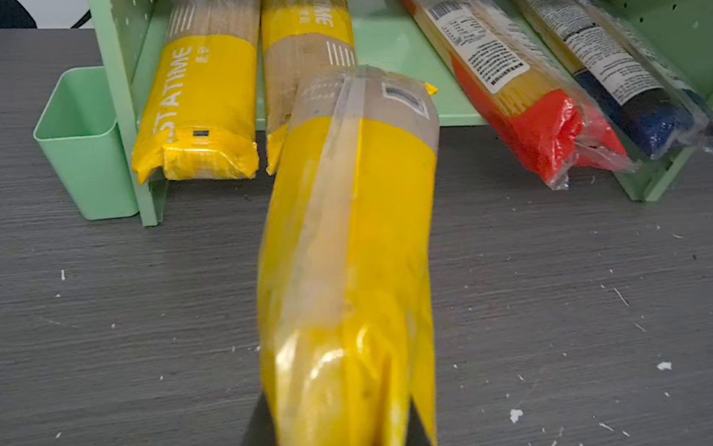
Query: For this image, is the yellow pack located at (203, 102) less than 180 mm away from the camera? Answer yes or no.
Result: no
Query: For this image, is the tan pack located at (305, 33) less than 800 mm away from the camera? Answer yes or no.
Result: yes
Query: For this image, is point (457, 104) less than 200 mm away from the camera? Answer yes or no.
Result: no
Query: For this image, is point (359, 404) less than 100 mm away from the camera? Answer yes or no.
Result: yes
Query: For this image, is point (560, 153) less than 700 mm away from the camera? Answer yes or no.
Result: yes
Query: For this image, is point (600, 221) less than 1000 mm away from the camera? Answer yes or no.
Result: yes
